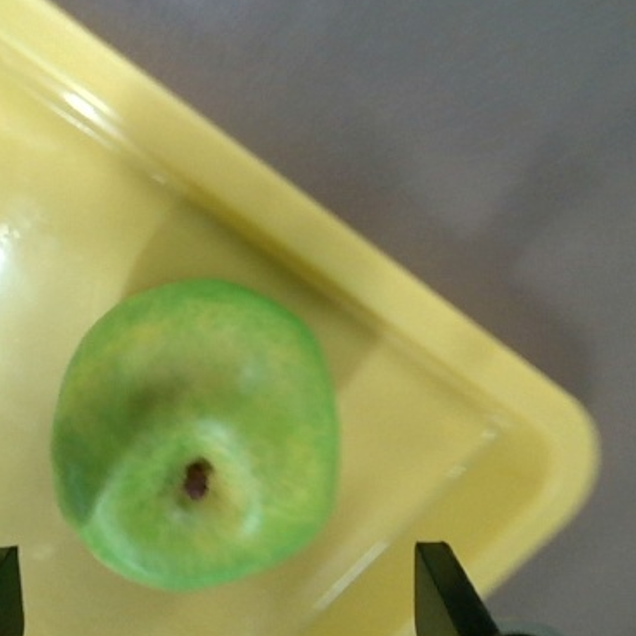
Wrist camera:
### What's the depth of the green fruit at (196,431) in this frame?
about 15.7 cm

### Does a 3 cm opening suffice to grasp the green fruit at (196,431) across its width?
nope

